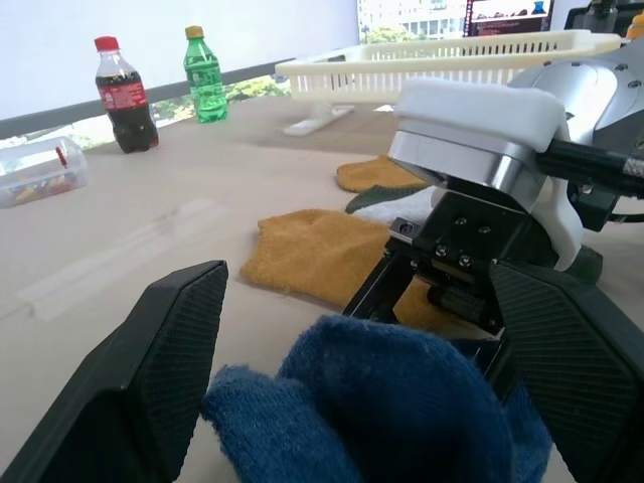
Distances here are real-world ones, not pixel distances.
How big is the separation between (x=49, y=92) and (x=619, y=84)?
0.858 meters

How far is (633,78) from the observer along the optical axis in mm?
155

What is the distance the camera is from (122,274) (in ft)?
0.937

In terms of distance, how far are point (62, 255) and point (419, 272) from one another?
296 mm

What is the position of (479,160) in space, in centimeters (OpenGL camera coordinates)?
(5.0, 2.8, -12.5)

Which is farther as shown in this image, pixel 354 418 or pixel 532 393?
pixel 354 418

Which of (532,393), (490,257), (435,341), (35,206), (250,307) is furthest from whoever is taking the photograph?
(35,206)

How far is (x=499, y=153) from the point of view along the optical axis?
0.394 feet

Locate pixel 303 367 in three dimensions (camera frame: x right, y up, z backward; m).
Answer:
(-0.006, -0.038, -0.125)

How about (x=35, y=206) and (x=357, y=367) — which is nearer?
(x=357, y=367)

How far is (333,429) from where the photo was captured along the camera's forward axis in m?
0.110

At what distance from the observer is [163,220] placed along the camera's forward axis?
35.8cm

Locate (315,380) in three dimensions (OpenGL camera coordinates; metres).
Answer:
(-0.002, -0.041, -0.120)

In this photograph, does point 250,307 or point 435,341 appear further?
point 250,307

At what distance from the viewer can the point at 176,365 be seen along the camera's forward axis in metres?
0.070

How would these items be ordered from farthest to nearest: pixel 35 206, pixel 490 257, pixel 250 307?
1. pixel 35 206
2. pixel 250 307
3. pixel 490 257

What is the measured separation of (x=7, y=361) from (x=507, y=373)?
0.255 meters

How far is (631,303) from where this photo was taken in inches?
7.78

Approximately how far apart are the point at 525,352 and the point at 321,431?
54 mm

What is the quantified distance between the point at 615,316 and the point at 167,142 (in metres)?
0.662

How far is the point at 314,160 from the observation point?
0.462 metres

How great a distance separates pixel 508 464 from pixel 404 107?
0.113 m

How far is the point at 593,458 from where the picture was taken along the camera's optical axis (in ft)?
0.214
